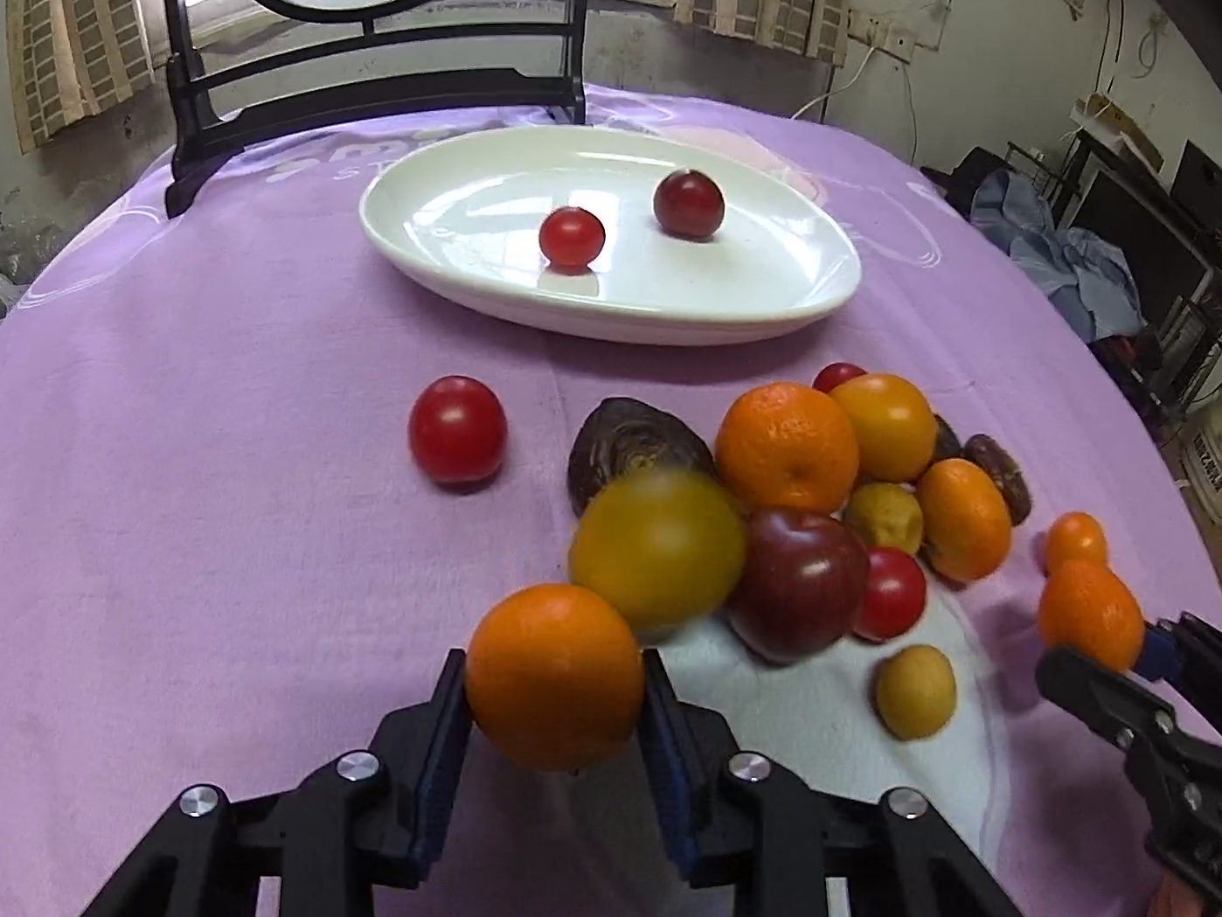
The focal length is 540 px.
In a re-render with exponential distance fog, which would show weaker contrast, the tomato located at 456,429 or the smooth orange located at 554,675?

the tomato

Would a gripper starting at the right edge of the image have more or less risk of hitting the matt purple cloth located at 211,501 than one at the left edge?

less

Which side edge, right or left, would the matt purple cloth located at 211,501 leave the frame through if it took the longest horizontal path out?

right

